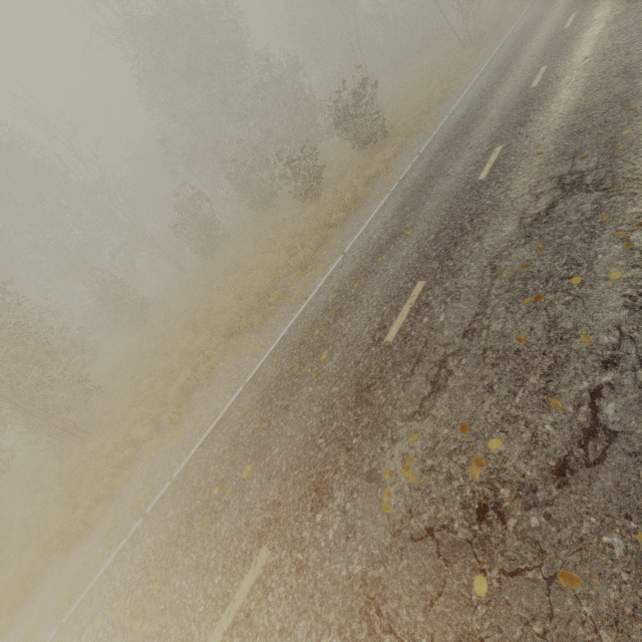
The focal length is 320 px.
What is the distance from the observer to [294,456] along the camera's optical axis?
4984 millimetres

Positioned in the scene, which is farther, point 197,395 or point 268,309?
point 268,309

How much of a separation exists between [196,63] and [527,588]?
25067 millimetres

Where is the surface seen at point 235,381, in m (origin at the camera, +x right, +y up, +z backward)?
(-2.28, -1.61, -8.53)

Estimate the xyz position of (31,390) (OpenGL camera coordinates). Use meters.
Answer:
(-10.96, -2.64, -12.16)

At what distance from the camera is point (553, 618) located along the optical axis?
2.40 meters

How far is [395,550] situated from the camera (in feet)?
10.8

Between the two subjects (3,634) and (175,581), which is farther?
(3,634)

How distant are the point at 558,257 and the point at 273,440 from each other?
5308 mm

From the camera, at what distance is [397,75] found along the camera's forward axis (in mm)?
34844

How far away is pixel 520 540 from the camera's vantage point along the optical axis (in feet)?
9.20

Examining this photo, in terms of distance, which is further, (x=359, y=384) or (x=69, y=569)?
(x=69, y=569)

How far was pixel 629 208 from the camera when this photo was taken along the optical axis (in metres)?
4.59

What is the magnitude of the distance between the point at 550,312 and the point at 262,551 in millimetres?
4843

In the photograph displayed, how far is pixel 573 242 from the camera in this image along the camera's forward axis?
4727 millimetres

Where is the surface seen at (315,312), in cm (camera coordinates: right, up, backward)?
(-14, 21, -808)

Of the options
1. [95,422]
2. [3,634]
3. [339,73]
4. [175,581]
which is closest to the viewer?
[175,581]

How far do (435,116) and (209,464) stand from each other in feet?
55.7

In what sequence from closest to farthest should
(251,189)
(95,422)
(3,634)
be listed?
(3,634) → (95,422) → (251,189)

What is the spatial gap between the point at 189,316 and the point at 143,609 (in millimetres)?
13735

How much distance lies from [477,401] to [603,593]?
184 centimetres

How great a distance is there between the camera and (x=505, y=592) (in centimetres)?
264

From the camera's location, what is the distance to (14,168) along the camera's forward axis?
69.9 ft
